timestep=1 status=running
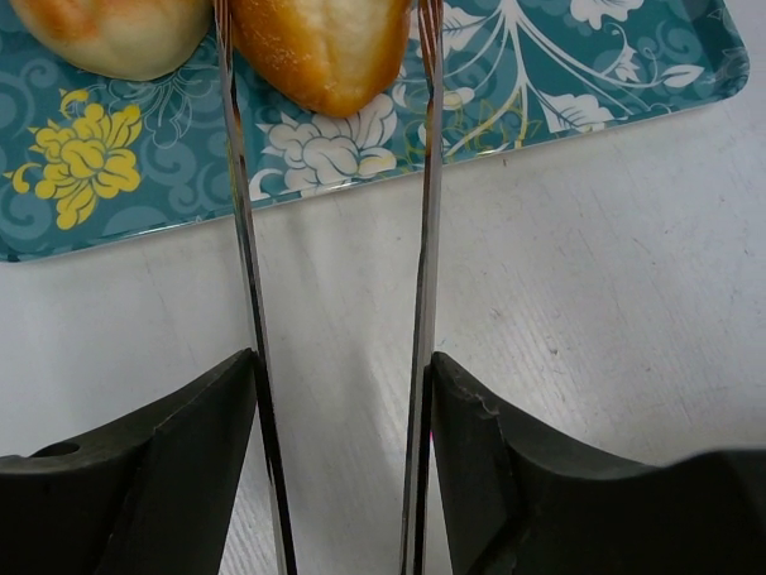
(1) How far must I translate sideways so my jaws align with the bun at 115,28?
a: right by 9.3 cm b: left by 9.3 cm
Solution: b: left by 9.3 cm
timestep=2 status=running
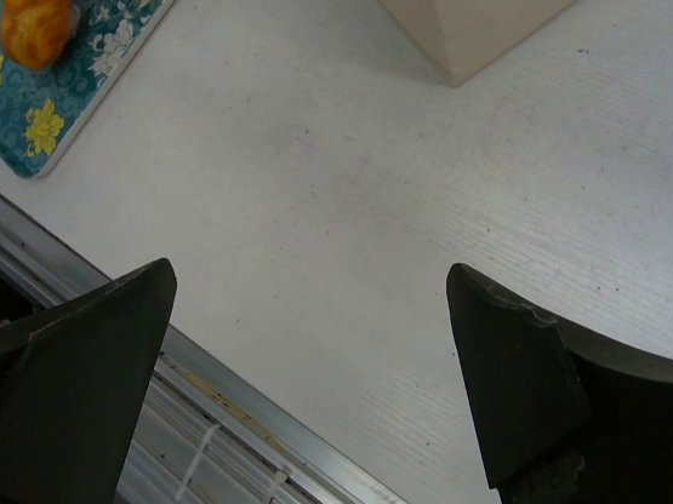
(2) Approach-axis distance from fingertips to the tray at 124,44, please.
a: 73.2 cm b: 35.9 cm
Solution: b: 35.9 cm
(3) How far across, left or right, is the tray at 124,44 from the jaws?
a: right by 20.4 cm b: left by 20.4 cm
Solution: b: left by 20.4 cm
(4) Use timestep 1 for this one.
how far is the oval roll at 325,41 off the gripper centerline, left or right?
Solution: Left by 0.9 cm.
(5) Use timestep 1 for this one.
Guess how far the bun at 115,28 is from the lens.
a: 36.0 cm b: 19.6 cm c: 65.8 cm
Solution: b: 19.6 cm
